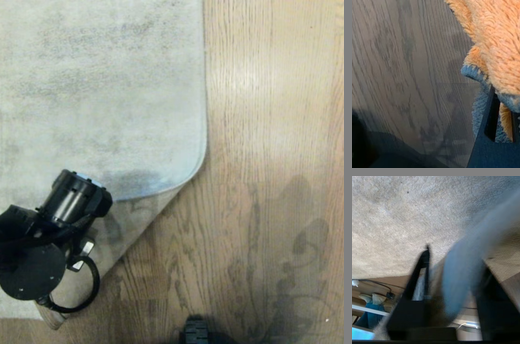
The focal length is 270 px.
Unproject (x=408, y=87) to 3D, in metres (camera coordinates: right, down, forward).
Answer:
(-0.046, 0.006, 0.516)

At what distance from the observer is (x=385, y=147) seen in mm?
591

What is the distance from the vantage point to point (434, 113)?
525 millimetres

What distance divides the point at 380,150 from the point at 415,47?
0.239 metres

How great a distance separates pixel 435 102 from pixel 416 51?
101 mm

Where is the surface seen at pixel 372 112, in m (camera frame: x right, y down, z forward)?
(-0.112, 0.054, 0.561)

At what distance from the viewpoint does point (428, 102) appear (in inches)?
20.43

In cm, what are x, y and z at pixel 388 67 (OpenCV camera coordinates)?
(-7.8, -3.0, 50.8)

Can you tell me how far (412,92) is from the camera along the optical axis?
1.701ft

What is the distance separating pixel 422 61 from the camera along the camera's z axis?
1.588ft

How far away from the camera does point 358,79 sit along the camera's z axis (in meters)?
0.536

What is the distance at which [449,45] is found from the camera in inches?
18.00

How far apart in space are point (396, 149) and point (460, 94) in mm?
188

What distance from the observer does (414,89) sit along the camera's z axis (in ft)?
1.687

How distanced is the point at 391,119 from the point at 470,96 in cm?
16.2

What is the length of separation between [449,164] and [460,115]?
12.0cm

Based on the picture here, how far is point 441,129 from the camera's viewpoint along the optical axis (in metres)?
0.536
